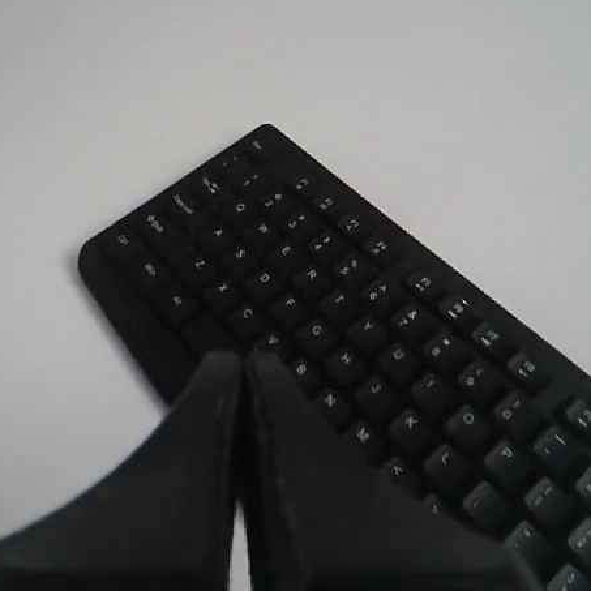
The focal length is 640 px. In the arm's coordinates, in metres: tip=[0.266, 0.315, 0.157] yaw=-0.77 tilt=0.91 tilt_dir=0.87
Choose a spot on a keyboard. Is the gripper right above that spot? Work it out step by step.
Keyboard: pixel (257, 252)
Going straight down, the gripper lands at: (262, 554)
Offset right in the picture: about 0.000 m
Offset up in the picture: about 0.139 m
Picture right, in the arm's axes = (cos(yaw), sin(yaw)) = (cos(-0.77), sin(-0.77)) = (0.718, -0.696)
Picture up, in the arm's axes = (-sin(yaw), cos(yaw)) = (0.696, 0.718)
Move = offset right * picture right + offset up * picture up = 0.000 * (0.718, -0.696) + 0.139 * (0.696, 0.718) = (0.097, 0.100) m
New position = tip + move = (0.266, 0.315) + (0.097, 0.100) = (0.363, 0.415) m
Length of the move = sqrt(0.097^2 + 0.100^2) = 0.139 m
Lined up (within 0.02 m)? 0.139 >= 0.02, so no
